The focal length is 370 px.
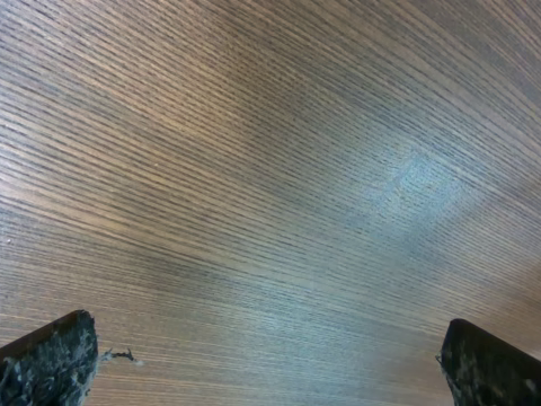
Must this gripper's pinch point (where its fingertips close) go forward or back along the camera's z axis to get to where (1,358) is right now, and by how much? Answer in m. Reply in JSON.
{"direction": "back", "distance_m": 0.029}

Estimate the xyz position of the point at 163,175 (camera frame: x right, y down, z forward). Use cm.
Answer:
(-4.3, -1.1, 15.0)

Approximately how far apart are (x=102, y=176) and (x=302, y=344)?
0.159m

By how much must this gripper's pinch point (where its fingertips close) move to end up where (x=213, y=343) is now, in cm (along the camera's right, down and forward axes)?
(-3.3, 4.7, 11.5)

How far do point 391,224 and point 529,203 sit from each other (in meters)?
0.093

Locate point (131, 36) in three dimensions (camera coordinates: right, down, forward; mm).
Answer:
(-46, -55, 121)

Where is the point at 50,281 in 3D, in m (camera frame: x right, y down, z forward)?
(-0.098, 0.035, 0.162)

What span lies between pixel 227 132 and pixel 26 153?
0.073 meters

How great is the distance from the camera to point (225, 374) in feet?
0.750

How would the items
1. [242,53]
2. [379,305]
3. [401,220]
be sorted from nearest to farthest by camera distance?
[242,53] → [401,220] → [379,305]

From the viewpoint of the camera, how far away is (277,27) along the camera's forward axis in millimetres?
131

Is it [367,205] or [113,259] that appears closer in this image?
[113,259]

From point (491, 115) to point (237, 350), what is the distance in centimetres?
18.8

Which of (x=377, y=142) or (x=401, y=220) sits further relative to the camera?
(x=401, y=220)

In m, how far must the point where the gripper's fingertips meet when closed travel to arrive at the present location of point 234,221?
0.081

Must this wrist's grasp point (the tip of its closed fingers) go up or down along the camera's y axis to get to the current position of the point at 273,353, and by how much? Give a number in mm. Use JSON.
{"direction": "down", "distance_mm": 61}

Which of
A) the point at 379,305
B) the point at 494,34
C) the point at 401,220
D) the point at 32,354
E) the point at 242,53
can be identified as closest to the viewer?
the point at 32,354

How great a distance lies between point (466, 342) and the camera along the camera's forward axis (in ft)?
0.278

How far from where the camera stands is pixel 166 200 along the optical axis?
15.6cm

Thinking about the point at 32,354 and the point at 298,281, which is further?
the point at 298,281

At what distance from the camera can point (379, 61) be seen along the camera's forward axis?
14.7 cm

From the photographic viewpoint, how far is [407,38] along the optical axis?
0.145 metres

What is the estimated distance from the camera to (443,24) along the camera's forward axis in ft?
0.478

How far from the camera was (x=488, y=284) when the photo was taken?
250 mm

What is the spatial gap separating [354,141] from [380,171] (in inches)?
0.92

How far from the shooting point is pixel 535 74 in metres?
0.170

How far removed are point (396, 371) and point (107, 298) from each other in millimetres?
222
